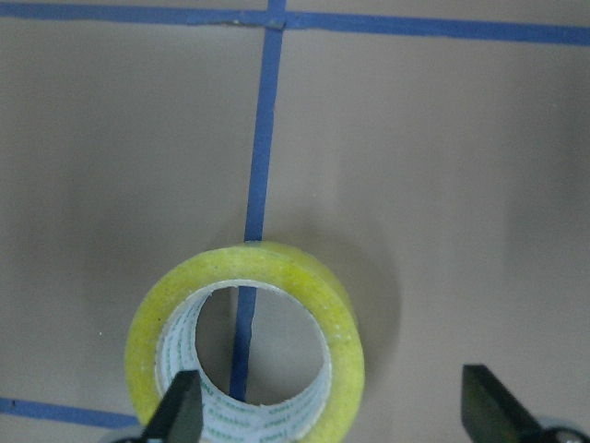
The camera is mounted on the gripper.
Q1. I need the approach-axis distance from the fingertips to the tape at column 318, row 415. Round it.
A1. Looks like 1 inch.

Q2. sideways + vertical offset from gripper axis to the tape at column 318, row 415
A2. Move the gripper 0.1 inches to the left and 1.2 inches down.

